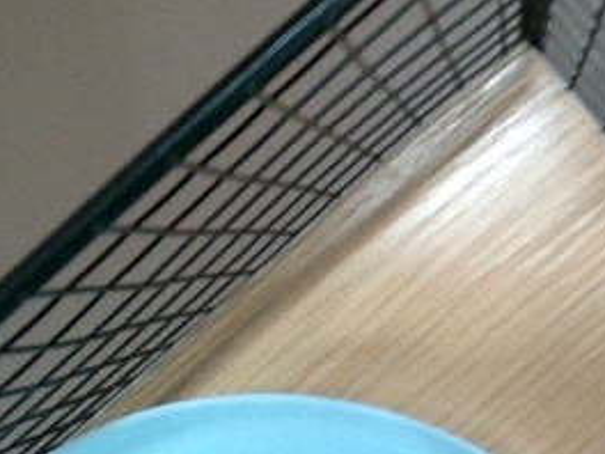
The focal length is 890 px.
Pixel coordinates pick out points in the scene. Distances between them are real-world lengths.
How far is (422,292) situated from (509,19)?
64mm

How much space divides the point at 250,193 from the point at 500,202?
6.4 centimetres

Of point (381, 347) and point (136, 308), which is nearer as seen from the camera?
point (136, 308)

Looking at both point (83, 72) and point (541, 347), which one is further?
point (83, 72)

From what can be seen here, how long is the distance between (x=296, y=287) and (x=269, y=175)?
0.052m

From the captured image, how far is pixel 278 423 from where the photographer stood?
0.641ft

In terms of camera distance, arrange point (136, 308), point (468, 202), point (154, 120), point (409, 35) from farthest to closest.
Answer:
1. point (154, 120)
2. point (468, 202)
3. point (136, 308)
4. point (409, 35)

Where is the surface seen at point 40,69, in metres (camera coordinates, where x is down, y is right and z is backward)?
(-0.063, -0.104, -0.398)

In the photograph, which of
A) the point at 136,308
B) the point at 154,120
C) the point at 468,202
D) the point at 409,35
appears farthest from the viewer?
the point at 154,120

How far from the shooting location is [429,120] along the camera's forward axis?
20.5cm

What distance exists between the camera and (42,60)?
0.397 metres

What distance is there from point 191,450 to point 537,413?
78mm

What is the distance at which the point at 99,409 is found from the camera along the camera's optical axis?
0.220 m

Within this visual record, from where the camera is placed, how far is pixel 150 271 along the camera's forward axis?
0.578ft

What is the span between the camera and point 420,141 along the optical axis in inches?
8.04

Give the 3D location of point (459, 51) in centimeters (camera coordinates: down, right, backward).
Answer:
(-3.5, 3.1, -17.7)

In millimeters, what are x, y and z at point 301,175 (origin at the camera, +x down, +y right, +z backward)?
(-10, 0, -181)

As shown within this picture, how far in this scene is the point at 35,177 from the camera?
398 millimetres

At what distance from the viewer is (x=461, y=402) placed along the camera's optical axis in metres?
0.202

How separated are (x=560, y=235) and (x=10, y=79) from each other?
0.903 feet

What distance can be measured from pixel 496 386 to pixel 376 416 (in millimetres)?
30

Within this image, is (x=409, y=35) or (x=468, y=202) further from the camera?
(x=468, y=202)

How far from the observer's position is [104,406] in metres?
0.220
